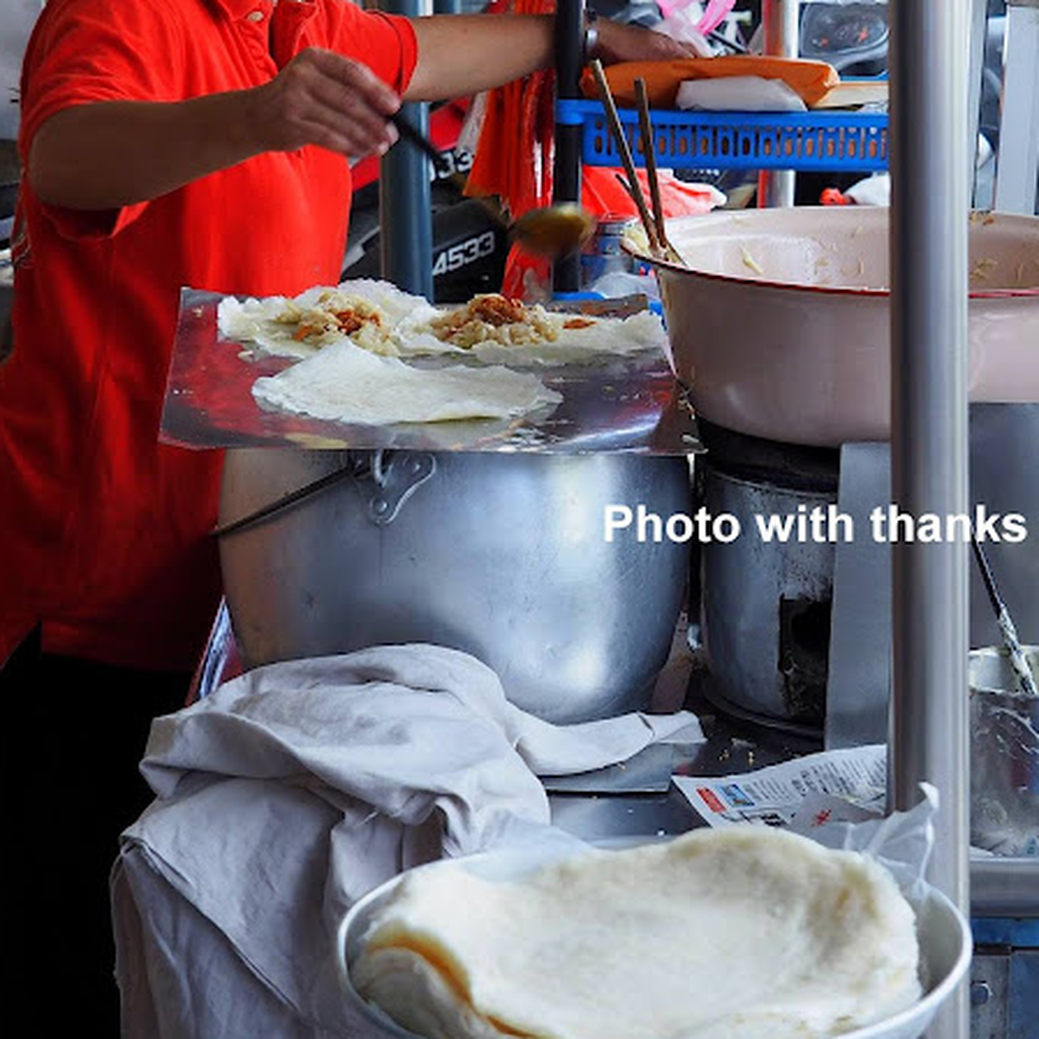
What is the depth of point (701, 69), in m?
3.843
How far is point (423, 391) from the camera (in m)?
2.672
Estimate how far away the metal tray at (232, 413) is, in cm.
261.1
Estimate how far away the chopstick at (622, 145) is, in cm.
275.9
